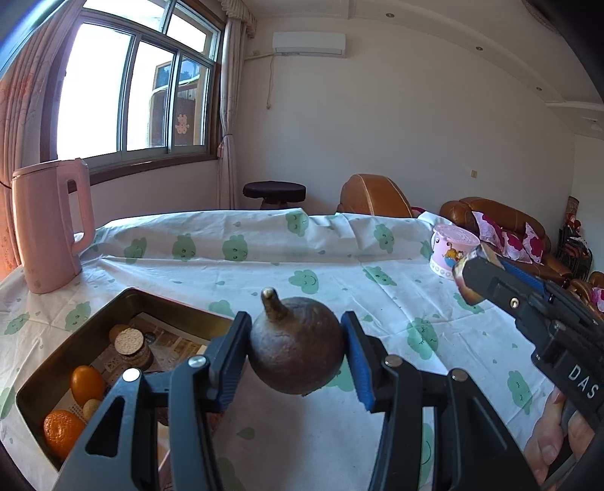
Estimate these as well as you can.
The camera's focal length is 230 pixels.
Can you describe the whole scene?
A table with a white cloth printed with green shapes holds a pink pitcher, a pink cup and a metal tray containing orange fruit and other small items. In front, a black gripper grasps a round, stemmed object, while a hand and another gripper marked DAS appear at the right. Behind the table are a window with curtains, a wall-mounted air conditioner, brown leather seating and a dark round stool.
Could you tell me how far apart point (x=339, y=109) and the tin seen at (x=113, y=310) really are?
about 2.554 meters
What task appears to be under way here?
Someone seems to be using hand-held grippers to move items between the tray and the table.
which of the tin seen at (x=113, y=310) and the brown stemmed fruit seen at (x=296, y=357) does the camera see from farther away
the tin
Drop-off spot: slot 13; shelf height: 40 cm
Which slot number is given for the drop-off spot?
Slot 13
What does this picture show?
A black gripper holds a round, dark brownish object with a stem above a table covered by a patterned cloth in a living room.
